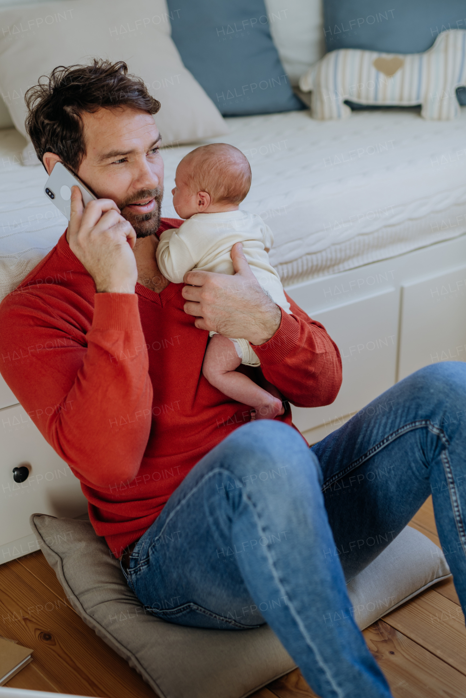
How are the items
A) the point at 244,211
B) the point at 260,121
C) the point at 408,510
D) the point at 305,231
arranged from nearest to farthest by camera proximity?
1. the point at 408,510
2. the point at 244,211
3. the point at 305,231
4. the point at 260,121

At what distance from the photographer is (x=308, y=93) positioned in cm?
249

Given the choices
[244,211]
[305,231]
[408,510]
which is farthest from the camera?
[305,231]

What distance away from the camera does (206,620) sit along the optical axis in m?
1.16

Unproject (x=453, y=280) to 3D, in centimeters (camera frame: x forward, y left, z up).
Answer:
(197, -57, 18)

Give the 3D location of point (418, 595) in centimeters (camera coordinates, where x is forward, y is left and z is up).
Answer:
(141, -34, -45)

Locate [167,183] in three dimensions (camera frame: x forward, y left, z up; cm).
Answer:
(168, 15, 37)

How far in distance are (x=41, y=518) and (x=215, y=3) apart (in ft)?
5.23

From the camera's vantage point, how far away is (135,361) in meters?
1.05

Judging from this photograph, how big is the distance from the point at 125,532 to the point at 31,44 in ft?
4.49

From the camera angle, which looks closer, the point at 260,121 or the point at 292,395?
the point at 292,395

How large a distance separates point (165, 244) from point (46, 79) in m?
0.89

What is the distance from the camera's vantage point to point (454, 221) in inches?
75.4

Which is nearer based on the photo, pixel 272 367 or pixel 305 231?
pixel 272 367

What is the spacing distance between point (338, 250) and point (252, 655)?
90 centimetres

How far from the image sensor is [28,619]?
55.4 inches

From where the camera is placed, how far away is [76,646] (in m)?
1.34

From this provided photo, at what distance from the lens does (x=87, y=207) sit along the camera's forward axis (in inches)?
44.3

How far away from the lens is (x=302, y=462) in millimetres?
920

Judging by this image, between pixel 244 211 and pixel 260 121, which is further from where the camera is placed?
pixel 260 121

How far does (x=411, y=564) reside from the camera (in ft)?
4.60

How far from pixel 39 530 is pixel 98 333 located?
55cm

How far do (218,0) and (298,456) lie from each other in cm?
177
